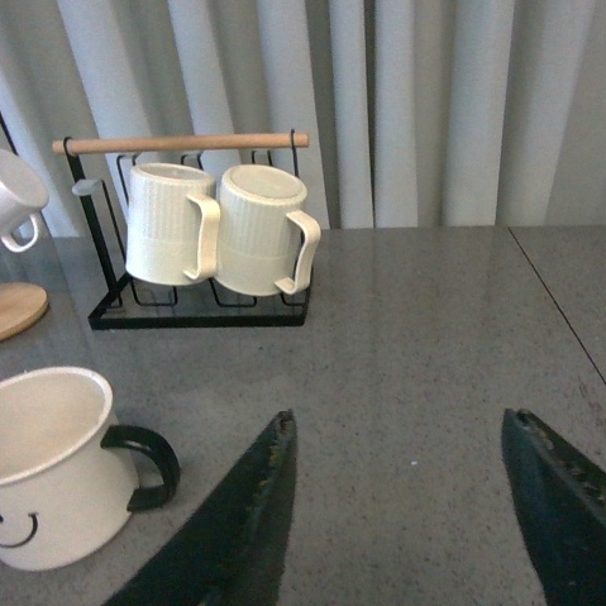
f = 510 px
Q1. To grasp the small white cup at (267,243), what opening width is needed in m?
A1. Approximately 0.091 m.

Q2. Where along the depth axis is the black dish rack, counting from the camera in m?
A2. Approximately 0.572 m.

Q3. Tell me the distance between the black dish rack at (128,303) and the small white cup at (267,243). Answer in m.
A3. Approximately 0.223 m.

